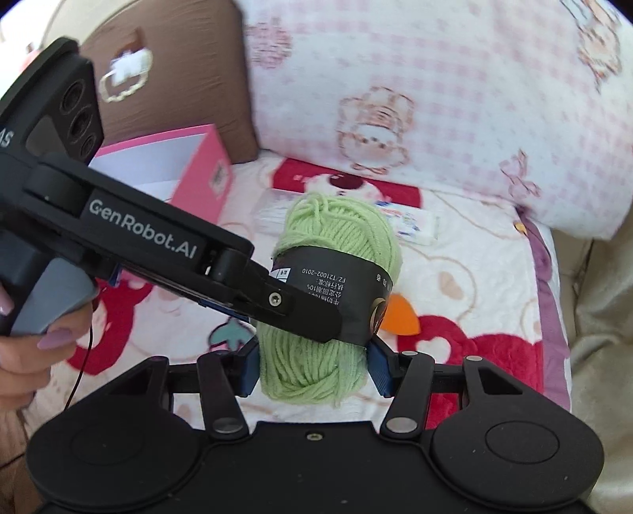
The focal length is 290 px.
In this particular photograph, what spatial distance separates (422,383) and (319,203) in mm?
104

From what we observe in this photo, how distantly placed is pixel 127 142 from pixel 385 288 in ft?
1.600

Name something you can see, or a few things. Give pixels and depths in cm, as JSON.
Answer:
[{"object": "brown cushion", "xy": [190, 59], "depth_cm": 32.0}, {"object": "pink checked pillow", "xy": [435, 79], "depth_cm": 27.8}, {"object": "pink open box", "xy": [190, 166], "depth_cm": 32.4}]

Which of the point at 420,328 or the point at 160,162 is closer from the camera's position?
the point at 420,328

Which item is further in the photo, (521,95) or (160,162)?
(160,162)

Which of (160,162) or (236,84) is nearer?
(236,84)

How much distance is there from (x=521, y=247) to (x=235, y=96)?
471 mm

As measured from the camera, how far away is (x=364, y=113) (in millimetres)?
344

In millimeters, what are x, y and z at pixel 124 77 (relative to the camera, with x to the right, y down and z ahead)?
(-322, -336, 340)

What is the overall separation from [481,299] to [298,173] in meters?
0.317

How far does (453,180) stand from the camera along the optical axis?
374 mm

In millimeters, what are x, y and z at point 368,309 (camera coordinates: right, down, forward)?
(25, 16, 132)

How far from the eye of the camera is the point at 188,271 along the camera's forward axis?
7.5 centimetres

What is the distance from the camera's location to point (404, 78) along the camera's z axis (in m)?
0.291

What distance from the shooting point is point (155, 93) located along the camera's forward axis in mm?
356

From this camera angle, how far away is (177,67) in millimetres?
326

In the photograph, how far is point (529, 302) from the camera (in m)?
0.287

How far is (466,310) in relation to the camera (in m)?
0.303
